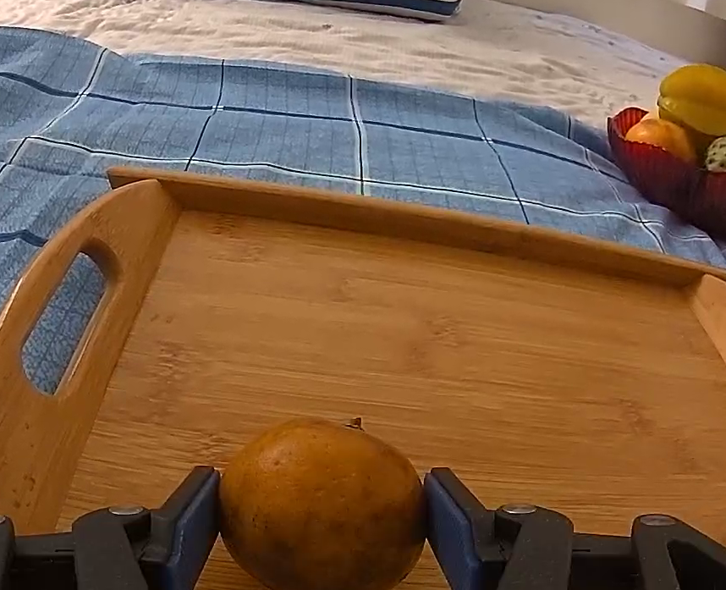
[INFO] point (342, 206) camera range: 328mm.
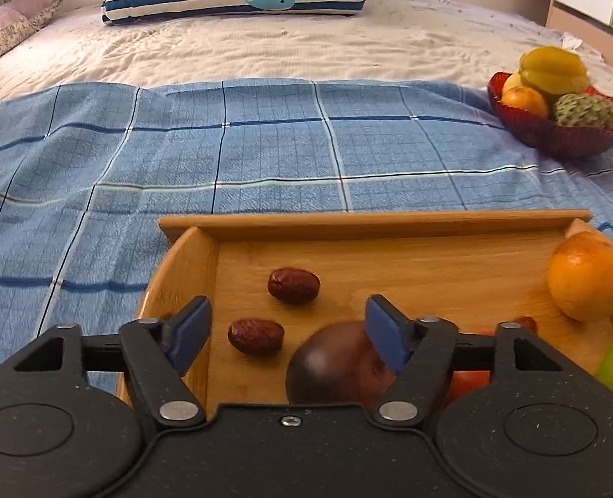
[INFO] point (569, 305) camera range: 207mm.
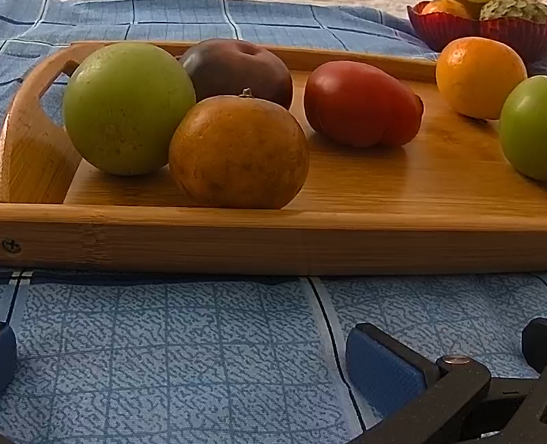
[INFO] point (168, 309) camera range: 167mm.
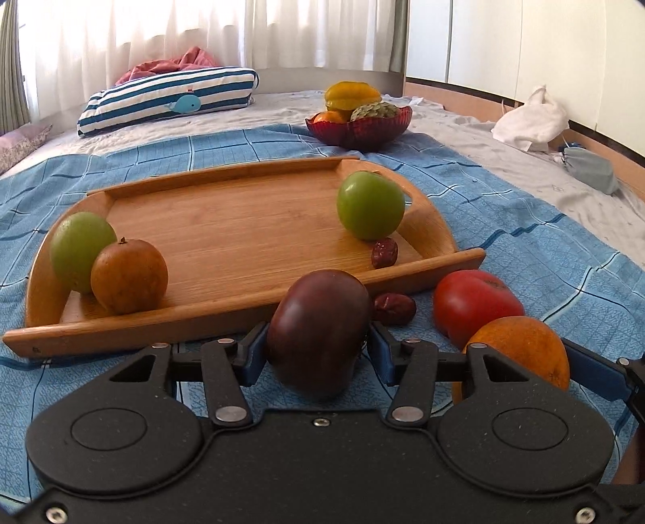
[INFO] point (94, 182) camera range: 373mm.
